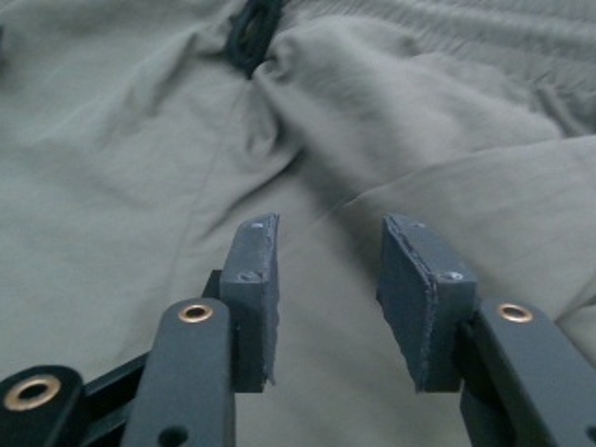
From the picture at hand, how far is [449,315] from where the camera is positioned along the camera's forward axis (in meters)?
0.075

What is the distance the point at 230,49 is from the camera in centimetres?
24.8

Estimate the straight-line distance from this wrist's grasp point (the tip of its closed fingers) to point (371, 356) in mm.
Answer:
62

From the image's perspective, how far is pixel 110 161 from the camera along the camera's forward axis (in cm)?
21.1

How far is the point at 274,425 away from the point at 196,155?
5.29 inches

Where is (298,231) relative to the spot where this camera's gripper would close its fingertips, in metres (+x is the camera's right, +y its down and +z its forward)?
(-0.008, -0.003, 0.070)

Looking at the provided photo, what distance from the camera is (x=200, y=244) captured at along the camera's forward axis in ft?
0.593

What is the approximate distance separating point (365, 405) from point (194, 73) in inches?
8.11

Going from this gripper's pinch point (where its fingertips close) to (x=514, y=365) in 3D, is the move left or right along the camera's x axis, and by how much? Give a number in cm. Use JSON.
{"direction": "right", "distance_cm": 2.3}

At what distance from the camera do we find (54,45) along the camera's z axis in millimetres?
270

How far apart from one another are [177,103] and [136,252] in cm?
9.7

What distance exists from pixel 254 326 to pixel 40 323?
0.134 m

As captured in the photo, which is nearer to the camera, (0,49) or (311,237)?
(311,237)

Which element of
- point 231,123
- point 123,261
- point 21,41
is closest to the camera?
point 123,261

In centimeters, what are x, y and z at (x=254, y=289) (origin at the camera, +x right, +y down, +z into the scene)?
(-0.8, 1.2, 7.6)

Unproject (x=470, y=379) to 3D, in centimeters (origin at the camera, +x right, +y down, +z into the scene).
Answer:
(3.0, 2.7, 7.1)

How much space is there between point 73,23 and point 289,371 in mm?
280

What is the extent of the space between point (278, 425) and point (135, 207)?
0.388 ft

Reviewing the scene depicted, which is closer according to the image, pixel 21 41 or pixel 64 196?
pixel 64 196

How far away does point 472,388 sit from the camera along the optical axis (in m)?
0.070

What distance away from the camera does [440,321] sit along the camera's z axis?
75 mm

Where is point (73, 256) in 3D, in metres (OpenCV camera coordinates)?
(-0.101, 0.015, 0.182)

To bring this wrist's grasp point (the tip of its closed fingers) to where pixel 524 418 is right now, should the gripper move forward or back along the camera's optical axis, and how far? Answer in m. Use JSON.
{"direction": "back", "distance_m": 0.059}

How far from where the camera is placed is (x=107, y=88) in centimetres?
24.5

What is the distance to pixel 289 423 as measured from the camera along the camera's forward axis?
0.142m

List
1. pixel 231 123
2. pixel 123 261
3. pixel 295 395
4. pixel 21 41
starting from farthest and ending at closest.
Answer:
pixel 21 41
pixel 231 123
pixel 123 261
pixel 295 395

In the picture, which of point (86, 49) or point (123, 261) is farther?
point (86, 49)
